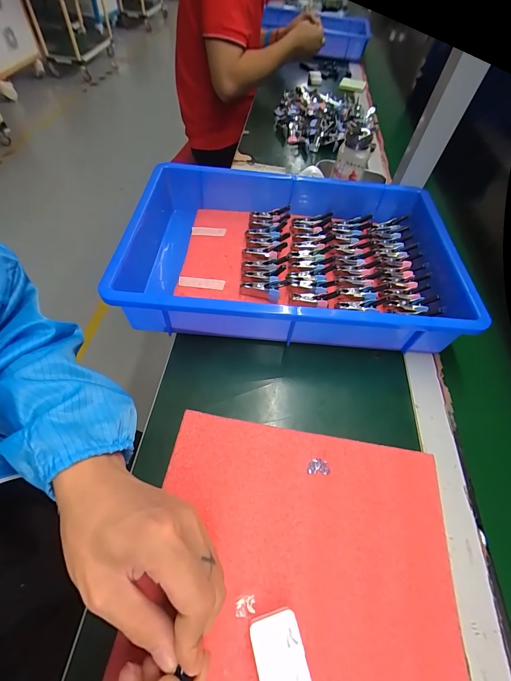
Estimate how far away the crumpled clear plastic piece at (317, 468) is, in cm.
31.1
